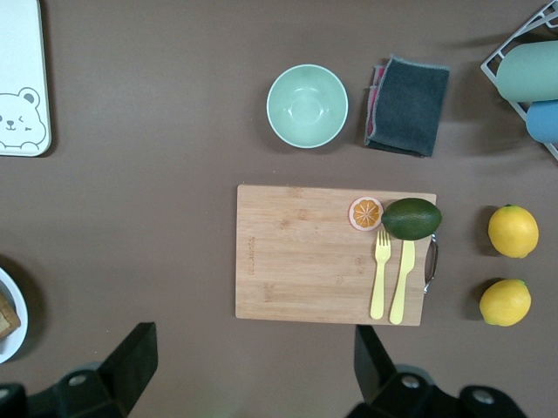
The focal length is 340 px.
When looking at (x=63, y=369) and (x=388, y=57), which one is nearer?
(x=388, y=57)

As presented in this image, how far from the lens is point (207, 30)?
531mm

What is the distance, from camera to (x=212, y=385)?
25.22 inches

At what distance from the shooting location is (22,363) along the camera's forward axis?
0.64m

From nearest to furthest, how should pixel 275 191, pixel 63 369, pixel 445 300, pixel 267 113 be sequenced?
pixel 267 113 < pixel 275 191 < pixel 445 300 < pixel 63 369

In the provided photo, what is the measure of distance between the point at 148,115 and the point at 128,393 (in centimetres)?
51.6

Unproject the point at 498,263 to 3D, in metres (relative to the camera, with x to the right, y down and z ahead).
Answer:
(0.380, 0.093, 0.585)

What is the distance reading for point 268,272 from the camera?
1.916 feet

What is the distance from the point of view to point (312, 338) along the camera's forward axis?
618 mm

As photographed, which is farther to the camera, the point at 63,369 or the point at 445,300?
the point at 63,369

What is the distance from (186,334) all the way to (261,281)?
7.16 inches

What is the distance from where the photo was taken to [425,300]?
1.969ft

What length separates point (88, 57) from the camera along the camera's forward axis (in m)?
0.54

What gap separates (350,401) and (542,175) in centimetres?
52.9

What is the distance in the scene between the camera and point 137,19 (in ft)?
1.74

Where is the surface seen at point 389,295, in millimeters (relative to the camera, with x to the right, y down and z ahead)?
(188, 148, 584)

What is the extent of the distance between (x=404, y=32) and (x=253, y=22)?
0.780 feet

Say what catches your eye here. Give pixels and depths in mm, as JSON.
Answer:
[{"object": "cutting board", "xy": [336, 262], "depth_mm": 578}]
